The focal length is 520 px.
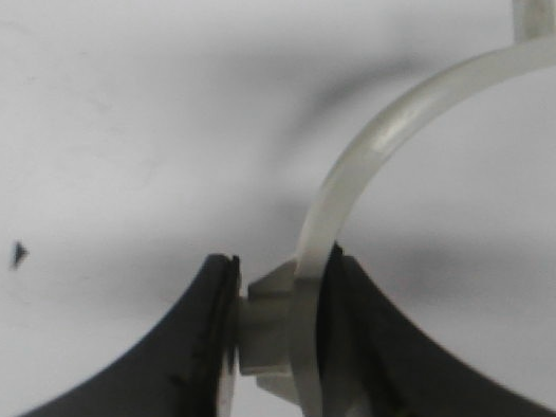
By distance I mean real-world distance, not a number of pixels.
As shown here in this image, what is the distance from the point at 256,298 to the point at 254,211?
0.063 metres

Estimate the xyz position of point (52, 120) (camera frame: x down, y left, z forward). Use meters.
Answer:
(-0.029, 0.075, 0.172)

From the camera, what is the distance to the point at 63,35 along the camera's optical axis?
16.6 centimetres

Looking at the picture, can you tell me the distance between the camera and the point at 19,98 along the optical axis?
0.170m

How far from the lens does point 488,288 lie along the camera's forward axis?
0.191 metres

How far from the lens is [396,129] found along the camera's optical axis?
0.108 metres

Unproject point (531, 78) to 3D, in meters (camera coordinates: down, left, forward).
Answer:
(-0.044, -0.087, 0.176)

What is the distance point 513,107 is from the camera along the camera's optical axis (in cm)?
17.8

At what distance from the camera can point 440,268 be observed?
18.9cm

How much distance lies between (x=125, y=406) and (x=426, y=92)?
0.267 ft

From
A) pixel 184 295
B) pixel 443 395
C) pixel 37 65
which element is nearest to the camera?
pixel 443 395

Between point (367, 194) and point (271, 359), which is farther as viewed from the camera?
point (367, 194)

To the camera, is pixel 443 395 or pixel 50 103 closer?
pixel 443 395

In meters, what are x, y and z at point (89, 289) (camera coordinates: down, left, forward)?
(0.028, 0.066, 0.184)

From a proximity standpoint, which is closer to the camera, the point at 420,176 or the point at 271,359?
the point at 271,359

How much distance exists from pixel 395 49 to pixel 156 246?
0.106 m

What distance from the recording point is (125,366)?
0.251 ft

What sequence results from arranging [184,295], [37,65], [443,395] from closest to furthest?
[443,395]
[184,295]
[37,65]

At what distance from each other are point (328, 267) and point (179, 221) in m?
0.081

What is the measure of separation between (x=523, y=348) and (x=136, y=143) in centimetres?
15.8

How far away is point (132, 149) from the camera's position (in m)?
0.175

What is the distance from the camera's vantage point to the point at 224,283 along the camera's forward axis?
108 mm

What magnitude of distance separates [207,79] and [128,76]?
0.026 metres
